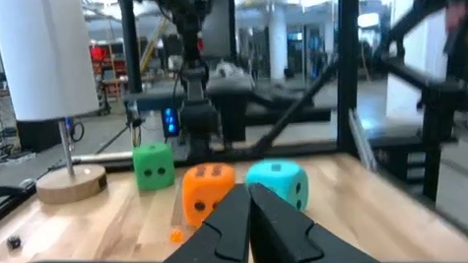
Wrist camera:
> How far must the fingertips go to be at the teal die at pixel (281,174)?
0.378m
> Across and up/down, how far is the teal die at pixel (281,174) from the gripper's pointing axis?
0.081m to the right / 0.158m down
